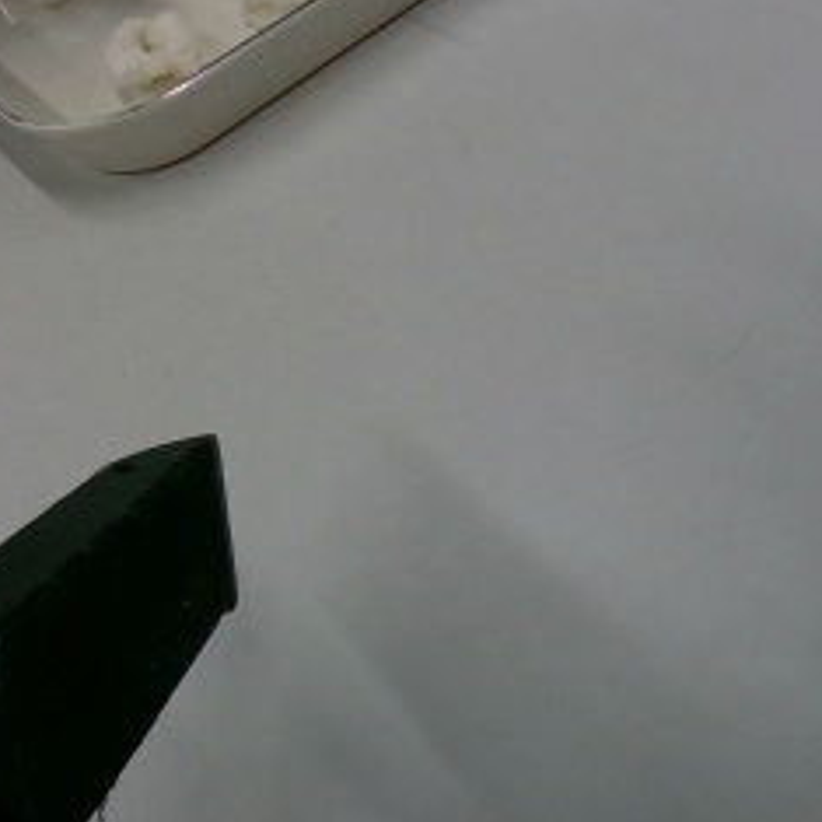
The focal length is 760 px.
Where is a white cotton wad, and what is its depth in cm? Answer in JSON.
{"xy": [155, 61], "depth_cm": 18.5}
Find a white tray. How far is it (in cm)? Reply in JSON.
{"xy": [15, 47], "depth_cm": 21.7}
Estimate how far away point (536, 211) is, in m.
0.152
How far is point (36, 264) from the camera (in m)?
0.165
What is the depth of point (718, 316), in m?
0.132
